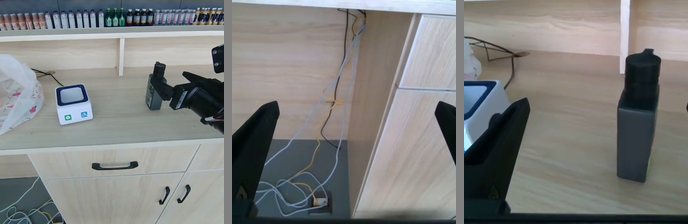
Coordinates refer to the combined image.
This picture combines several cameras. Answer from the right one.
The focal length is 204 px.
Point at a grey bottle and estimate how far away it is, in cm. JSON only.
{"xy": [638, 140], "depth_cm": 19.9}
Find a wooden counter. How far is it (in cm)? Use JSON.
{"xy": [571, 155], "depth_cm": 28.0}
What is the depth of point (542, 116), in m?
0.355
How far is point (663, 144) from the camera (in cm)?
27.8
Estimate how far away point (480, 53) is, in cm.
63.4
